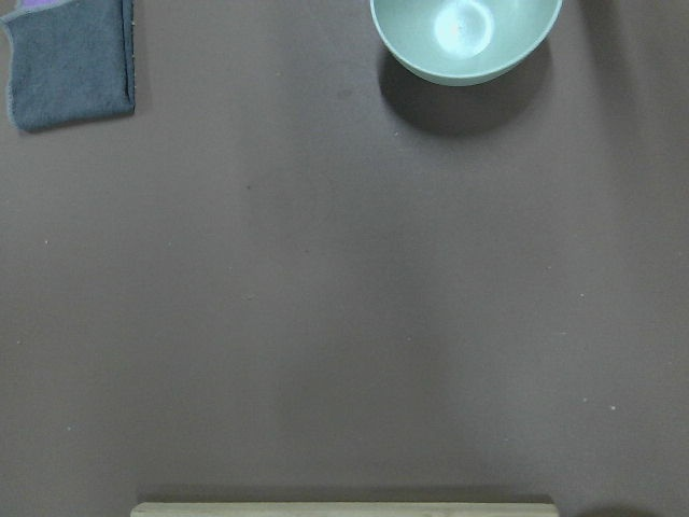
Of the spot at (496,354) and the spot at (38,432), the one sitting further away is the spot at (38,432).
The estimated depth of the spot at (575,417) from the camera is 34.0 cm.
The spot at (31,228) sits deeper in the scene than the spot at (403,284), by 6.0 cm.
